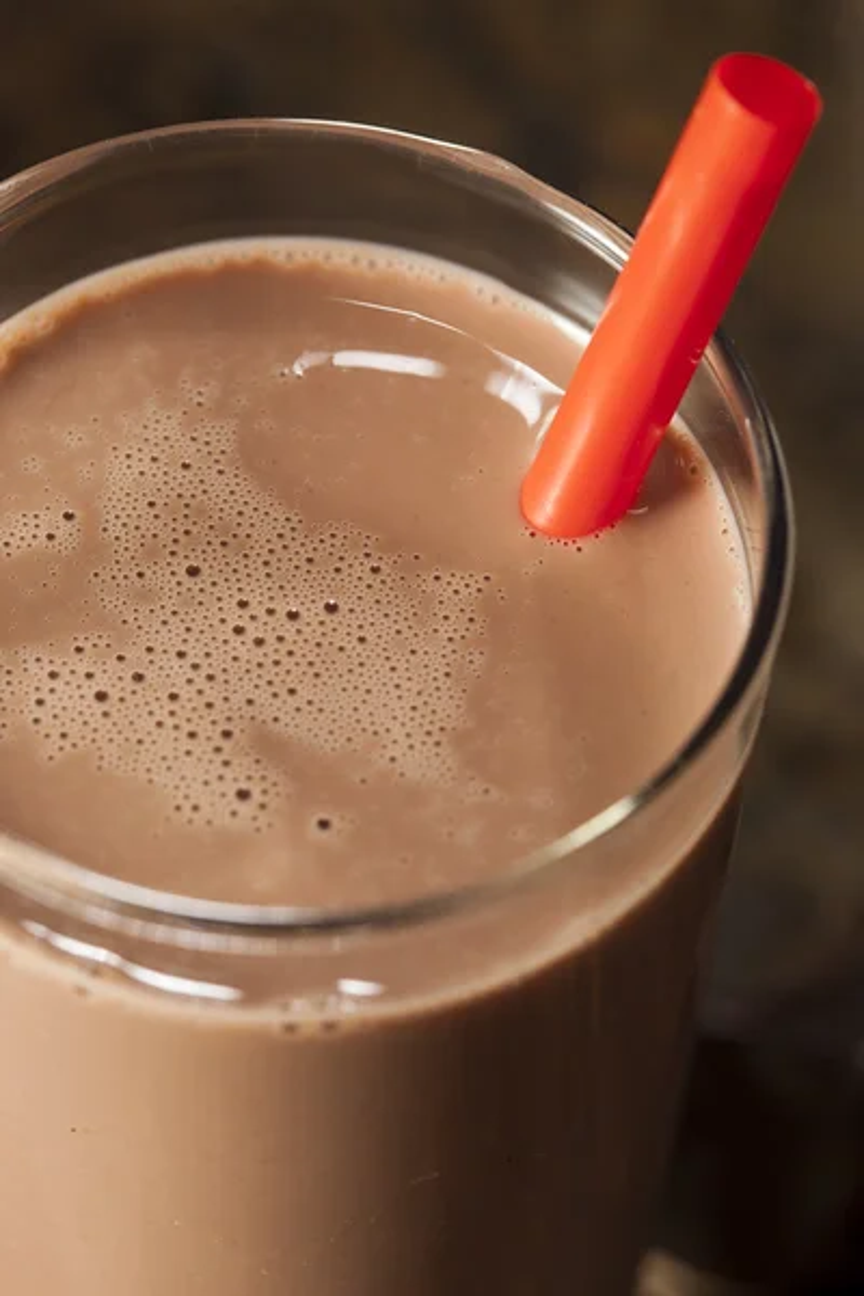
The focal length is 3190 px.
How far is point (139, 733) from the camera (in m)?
0.295
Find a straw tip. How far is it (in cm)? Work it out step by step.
Position in the image: (770, 89)
Opposite edges: (716, 63), (819, 115)
Size in pixels = √((819 - 716)² + (115 - 63)²) = 115 px
Actual size ≈ 1.0 cm
Depth = focal length × actual size / size in pixels = 3190 × 1.0 / 115 = 27.7 cm
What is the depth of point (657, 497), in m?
0.322
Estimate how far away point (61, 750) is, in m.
0.294
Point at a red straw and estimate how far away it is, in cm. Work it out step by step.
Position in the image: (672, 292)
Opposite edges: (556, 534), (780, 63)
Size in pixels = √((780 - 556)² + (534 - 63)²) = 522 px
Actual size ≈ 4.8 cm
Depth = focal length × actual size / size in pixels = 3190 × 4.8 / 522 = 29.3 cm
